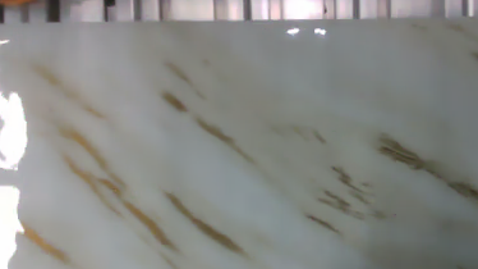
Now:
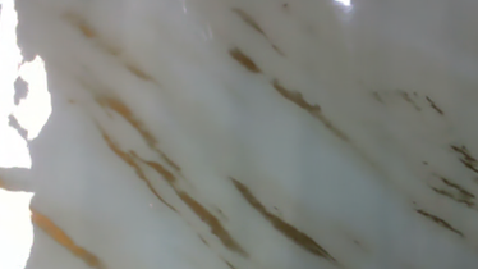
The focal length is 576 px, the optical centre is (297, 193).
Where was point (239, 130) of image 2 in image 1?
[171, 155]
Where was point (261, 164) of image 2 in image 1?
[188, 181]
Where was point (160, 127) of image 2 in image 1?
[110, 153]
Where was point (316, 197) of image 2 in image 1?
[230, 206]
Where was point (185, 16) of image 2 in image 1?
[129, 67]
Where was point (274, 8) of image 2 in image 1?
[197, 62]
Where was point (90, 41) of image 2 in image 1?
[55, 87]
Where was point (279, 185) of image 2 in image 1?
[202, 197]
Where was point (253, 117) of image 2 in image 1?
[182, 145]
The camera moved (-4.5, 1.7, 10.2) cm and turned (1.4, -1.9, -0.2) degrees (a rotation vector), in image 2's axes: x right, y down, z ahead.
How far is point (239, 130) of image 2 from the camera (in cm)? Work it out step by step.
Same point in image 1: (171, 155)
Lens distortion: small
Without the rotation = (171, 155) rotated by (-1.4, 1.9, 0.2) degrees = (191, 169)
Shift in x = 191 - 239 = -48 px
Pixels from centre = 191 - 297 = -106 px
Depth = (focal length * move right - pixels from centre * move ahead) / shift = (576 * (-4.5) - (-106) * 10.2) / (-48) = (-2592 - (-1081.2)) / (-48) = -1510.8 / (-48) = 31.5 cm
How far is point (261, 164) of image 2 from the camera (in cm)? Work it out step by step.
Same point in image 1: (188, 181)
Lens distortion: small
Without the rotation = (188, 181) rotated by (-1.4, 1.9, 0.2) degrees = (208, 195)
Shift in x = 208 - 261 = -53 px
Pixels from centre = 208 - 297 = -89 px
Depth = (focal length * move right - pixels from centre * move ahead) / shift = (576 * (-4.5) - (-89) * 10.2) / (-53) = (-2592 - (-907.8)) / (-53) = -1684.2 / (-53) = 31.8 cm
